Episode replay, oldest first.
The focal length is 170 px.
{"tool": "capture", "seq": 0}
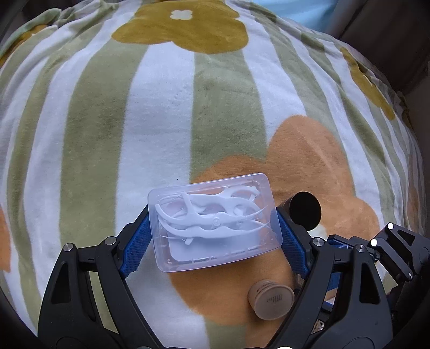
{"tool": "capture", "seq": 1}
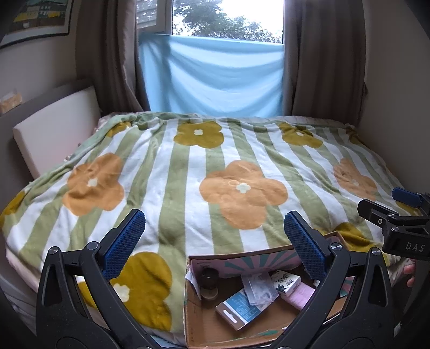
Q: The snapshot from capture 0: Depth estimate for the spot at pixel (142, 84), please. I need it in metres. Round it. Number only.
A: 0.14
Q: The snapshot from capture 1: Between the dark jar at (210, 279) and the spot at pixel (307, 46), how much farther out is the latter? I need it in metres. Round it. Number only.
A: 0.51
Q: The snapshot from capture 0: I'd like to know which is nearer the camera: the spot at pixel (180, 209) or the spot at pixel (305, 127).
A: spot at pixel (180, 209)
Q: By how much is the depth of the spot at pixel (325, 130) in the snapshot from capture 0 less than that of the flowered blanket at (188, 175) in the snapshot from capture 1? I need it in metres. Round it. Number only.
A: 0.40
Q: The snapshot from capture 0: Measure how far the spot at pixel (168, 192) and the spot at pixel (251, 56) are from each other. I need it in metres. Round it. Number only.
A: 0.22
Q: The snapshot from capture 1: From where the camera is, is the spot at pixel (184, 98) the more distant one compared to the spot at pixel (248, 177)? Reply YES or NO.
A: YES
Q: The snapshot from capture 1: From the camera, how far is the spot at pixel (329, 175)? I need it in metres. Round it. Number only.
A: 0.55
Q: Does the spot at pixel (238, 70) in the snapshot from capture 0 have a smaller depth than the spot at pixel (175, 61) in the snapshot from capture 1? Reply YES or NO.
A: YES
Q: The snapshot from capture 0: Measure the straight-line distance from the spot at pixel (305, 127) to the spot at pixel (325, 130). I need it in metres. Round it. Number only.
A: 0.04
